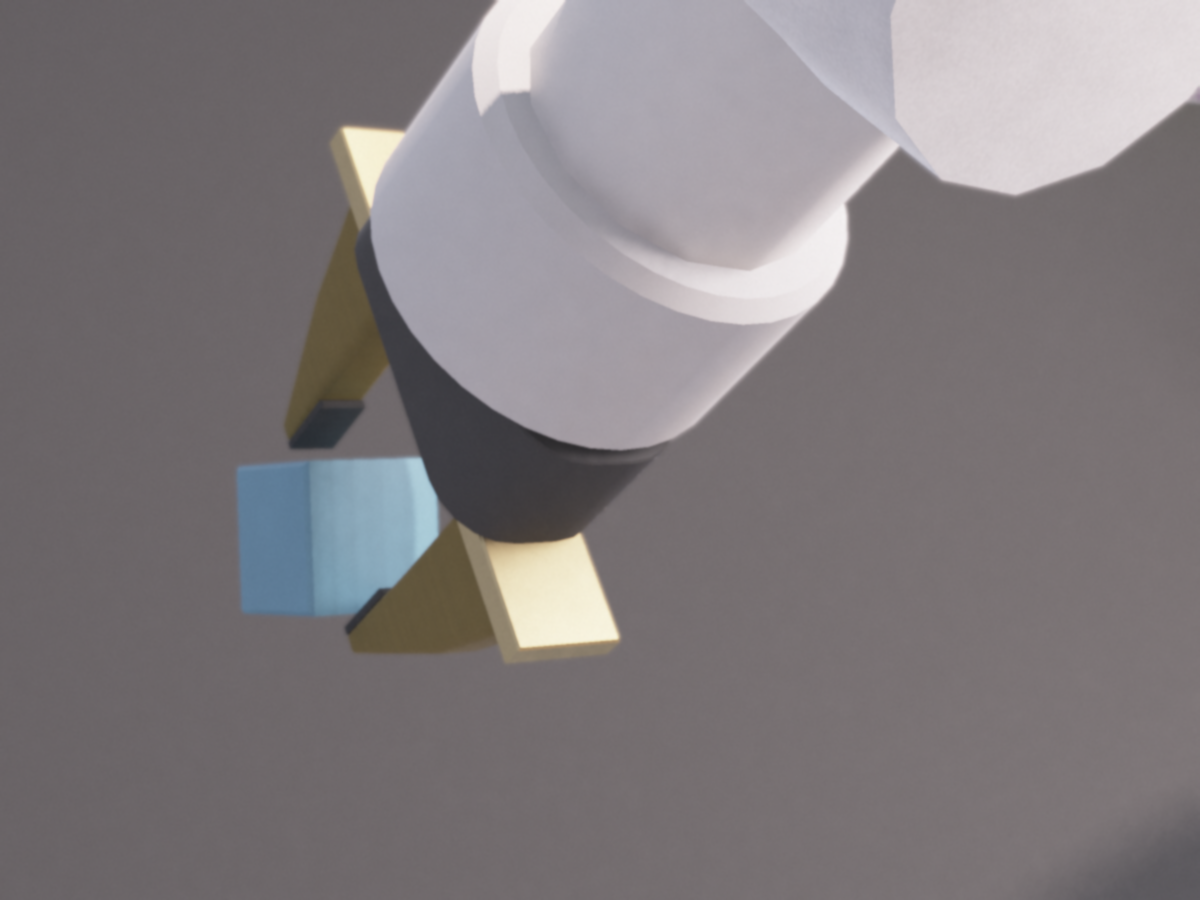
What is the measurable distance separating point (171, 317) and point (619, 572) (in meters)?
0.220

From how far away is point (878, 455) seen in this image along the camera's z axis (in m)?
0.783

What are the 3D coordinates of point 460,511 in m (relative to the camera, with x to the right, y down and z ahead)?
(-0.025, 0.011, 0.384)

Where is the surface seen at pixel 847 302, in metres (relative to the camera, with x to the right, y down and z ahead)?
(0.100, -0.059, 0.852)

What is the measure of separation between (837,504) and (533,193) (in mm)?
443

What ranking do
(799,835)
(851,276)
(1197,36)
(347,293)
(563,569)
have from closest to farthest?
(1197,36) → (563,569) → (347,293) → (799,835) → (851,276)

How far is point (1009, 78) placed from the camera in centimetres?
28.8

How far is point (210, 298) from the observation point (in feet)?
2.746

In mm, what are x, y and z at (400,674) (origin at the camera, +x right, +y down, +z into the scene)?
(-65, 73, 692)

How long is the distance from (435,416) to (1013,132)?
0.431 feet

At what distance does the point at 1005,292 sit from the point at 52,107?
16.65 inches

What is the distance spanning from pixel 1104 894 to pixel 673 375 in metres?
0.349

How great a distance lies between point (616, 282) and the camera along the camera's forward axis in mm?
334

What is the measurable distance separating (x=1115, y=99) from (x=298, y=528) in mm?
200

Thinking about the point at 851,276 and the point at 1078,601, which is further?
the point at 851,276

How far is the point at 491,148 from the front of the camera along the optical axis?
1.104 feet

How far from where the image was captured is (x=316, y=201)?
2.918 feet

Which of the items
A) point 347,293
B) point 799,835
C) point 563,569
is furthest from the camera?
point 799,835

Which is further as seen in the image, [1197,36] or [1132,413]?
[1132,413]

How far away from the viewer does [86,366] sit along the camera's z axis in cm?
80.3

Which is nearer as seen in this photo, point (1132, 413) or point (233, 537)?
point (233, 537)

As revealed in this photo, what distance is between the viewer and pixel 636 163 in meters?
0.330

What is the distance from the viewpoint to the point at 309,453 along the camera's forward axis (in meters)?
0.771
